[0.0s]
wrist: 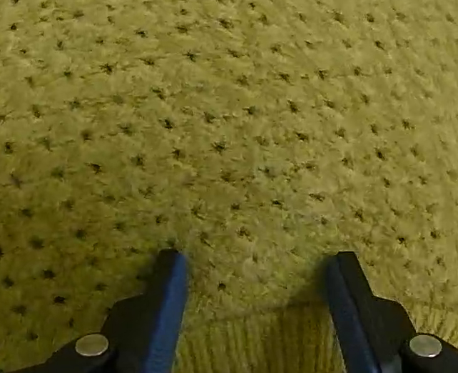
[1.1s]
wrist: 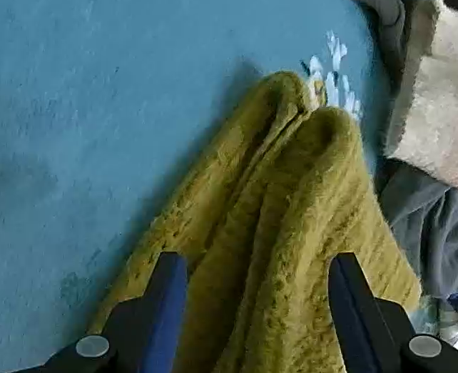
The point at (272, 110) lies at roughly 27 cm from the camera.
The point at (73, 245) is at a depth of 19 cm.
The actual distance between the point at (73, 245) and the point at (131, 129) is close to 6 cm.
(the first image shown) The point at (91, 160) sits 11 cm from the camera.
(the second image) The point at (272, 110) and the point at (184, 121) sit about 6 cm from each other.
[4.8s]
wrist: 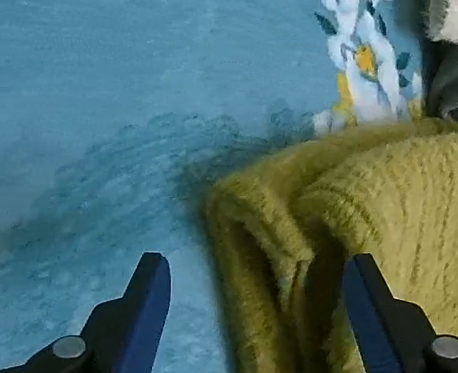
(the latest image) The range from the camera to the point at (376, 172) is 18 cm.
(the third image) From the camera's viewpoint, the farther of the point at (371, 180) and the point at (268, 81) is the point at (268, 81).
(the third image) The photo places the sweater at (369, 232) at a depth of 17 cm.
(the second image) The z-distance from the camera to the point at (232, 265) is 23 cm.
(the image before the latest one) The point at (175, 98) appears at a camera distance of 23 cm.
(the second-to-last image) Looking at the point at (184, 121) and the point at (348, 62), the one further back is the point at (348, 62).
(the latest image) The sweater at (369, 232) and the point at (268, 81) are 9 cm apart.
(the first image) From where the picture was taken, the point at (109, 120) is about 11 cm away.
